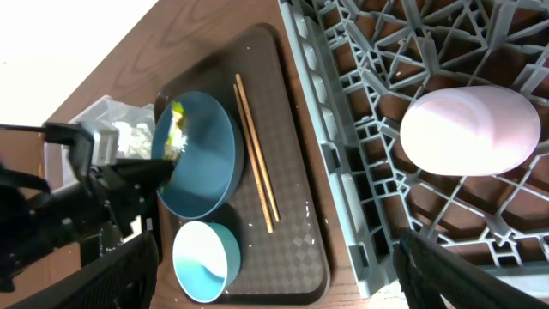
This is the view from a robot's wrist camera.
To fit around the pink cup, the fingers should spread 5.8 centimeters.
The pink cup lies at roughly 16.6 centimeters from the camera.
